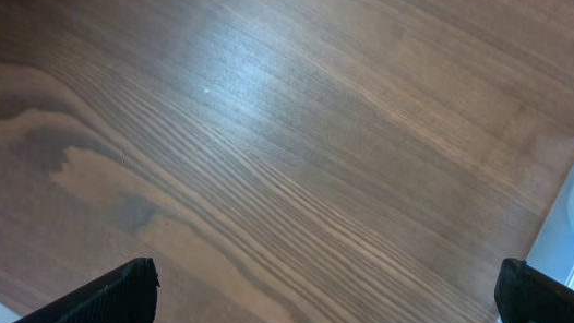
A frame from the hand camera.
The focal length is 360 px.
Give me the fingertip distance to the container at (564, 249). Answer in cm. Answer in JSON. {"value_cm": 34.6}
